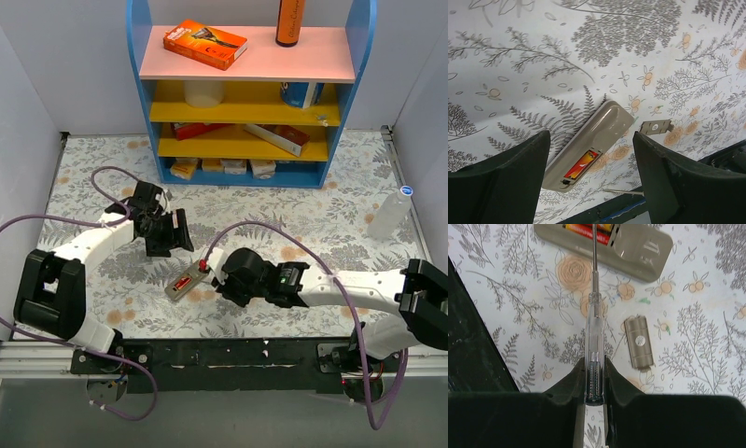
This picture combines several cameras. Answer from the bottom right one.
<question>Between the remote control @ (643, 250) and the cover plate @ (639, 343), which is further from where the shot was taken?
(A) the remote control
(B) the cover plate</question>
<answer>B</answer>
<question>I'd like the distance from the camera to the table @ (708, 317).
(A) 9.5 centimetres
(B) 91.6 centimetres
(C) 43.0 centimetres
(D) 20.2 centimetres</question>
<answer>D</answer>
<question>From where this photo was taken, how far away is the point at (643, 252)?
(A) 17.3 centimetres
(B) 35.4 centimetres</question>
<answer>A</answer>
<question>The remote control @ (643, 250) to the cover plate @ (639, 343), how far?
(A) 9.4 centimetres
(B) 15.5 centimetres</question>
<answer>A</answer>
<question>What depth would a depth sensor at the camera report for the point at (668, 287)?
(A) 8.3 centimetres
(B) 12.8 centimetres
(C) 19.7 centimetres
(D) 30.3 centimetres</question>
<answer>C</answer>
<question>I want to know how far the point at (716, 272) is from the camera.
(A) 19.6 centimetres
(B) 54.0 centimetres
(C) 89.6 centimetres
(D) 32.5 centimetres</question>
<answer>A</answer>
